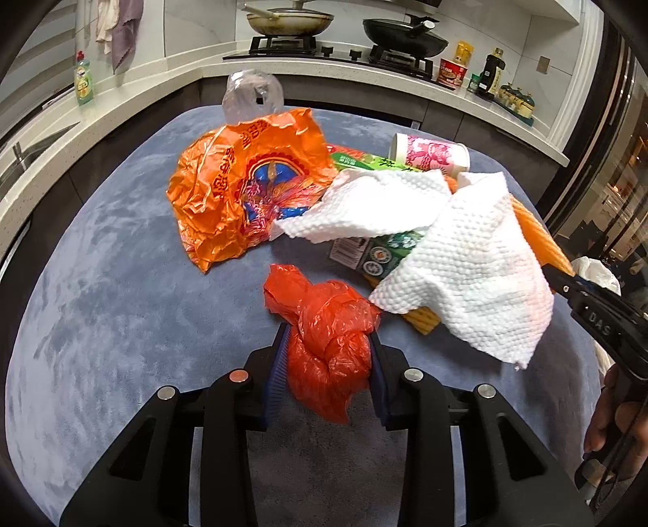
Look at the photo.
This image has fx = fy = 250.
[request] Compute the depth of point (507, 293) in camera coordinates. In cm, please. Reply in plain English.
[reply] Depth: 12.0 cm.
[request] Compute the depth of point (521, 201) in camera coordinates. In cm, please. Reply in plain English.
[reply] Depth: 32.5 cm.
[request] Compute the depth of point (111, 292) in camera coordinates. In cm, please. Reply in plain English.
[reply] Depth: 14.4 cm.
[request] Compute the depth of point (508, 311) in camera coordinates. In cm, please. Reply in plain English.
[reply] Depth: 11.8 cm.
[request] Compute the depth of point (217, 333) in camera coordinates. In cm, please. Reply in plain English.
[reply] Depth: 14.4 cm.
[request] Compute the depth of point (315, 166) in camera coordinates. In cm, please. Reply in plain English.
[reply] Depth: 19.0 cm.
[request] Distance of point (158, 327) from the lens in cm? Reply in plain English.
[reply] Close to 13.8 cm.
